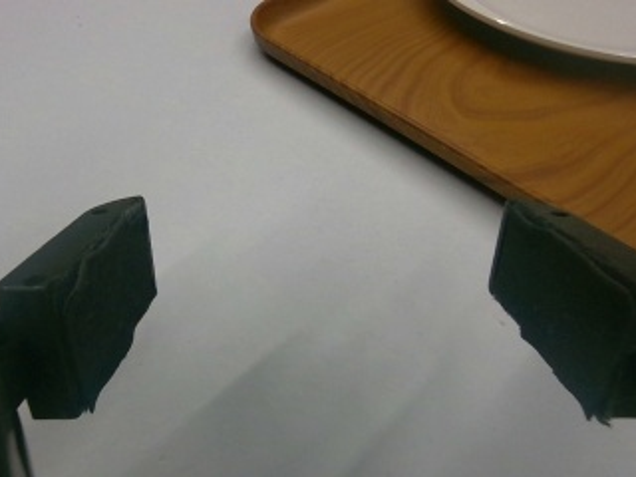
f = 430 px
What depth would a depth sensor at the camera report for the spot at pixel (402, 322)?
13.3 centimeters

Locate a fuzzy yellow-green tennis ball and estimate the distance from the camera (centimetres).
The camera can't see the fuzzy yellow-green tennis ball from here.

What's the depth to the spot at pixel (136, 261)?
8.8 centimeters

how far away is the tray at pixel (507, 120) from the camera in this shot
19.1 centimeters

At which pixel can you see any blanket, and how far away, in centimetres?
I can't see the blanket here.

